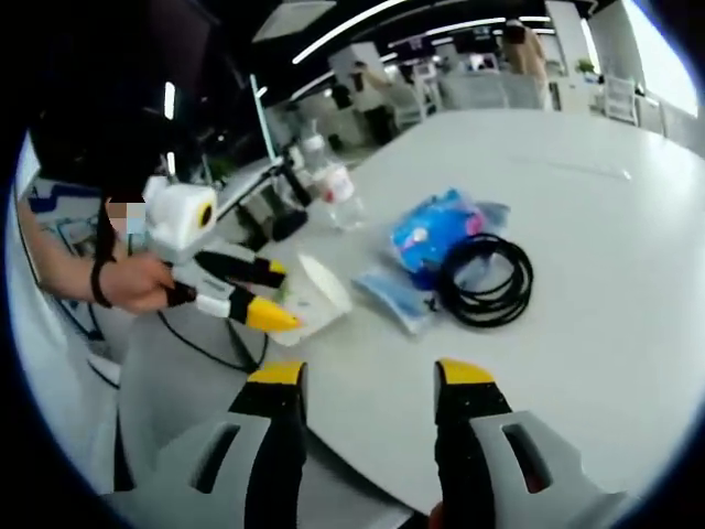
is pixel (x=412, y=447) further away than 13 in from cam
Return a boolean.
false
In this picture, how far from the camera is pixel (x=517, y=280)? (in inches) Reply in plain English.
Seen from the camera, pixel (x=517, y=280) lies at a depth of 7.8 in.
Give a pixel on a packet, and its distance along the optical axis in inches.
(x=394, y=295), 10.0 in
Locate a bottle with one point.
(x=336, y=187)
